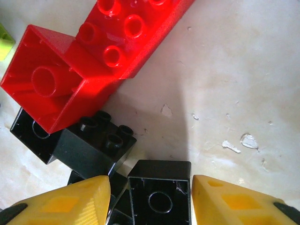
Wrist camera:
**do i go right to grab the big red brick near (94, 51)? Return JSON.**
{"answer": false}

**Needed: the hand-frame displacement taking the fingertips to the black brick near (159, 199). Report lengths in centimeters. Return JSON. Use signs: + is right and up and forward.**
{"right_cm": 0, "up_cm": -1, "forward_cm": 0}

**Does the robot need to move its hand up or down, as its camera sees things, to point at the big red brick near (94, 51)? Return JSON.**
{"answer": "up"}

